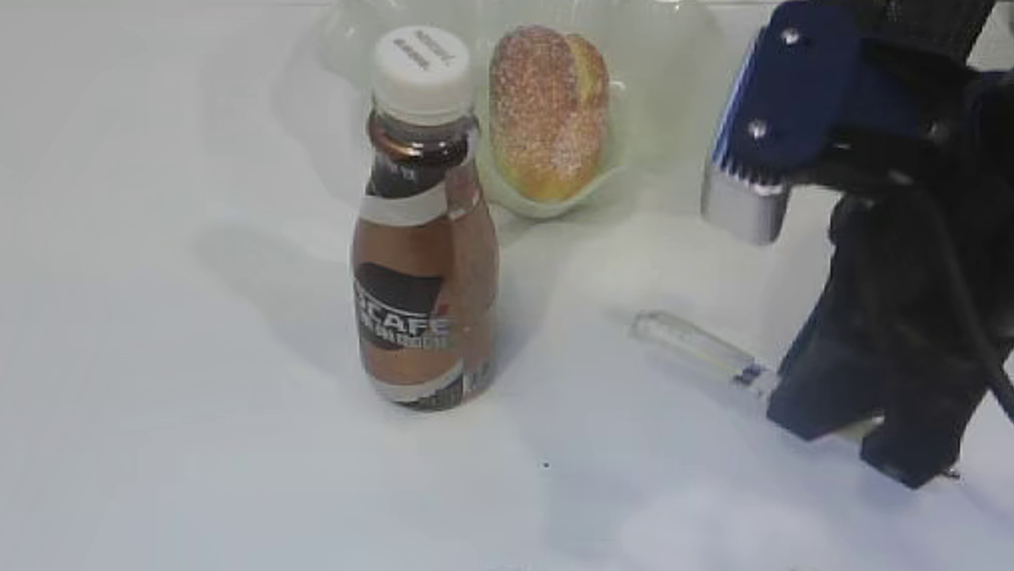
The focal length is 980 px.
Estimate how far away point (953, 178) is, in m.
0.28
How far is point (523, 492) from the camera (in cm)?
41.7
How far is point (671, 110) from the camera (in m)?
0.56
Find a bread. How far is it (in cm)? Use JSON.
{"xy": [547, 76], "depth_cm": 48.6}
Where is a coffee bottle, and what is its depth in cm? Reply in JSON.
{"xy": [424, 250], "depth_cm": 35.8}
